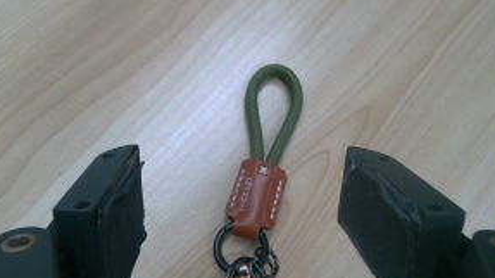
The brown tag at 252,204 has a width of 2.4 cm.
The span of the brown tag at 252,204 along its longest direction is 4.0 cm.
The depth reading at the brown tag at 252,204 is 18.7 cm.
